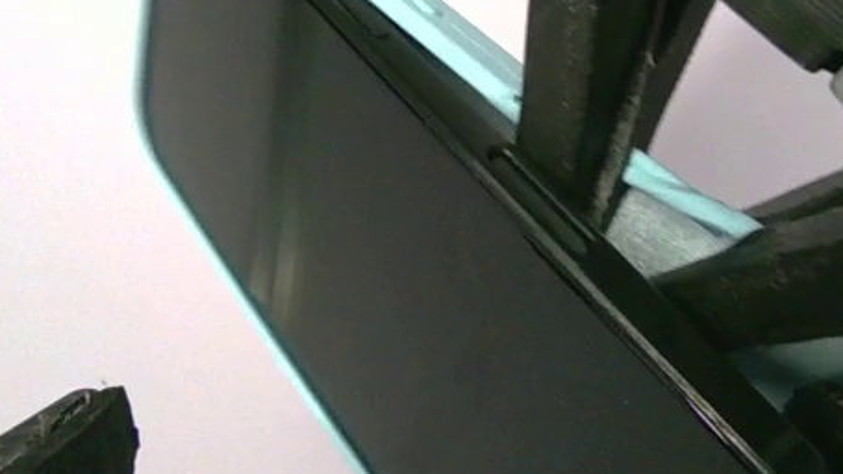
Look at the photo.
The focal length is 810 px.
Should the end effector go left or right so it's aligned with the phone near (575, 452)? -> right
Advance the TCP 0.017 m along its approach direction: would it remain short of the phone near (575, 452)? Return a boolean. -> false
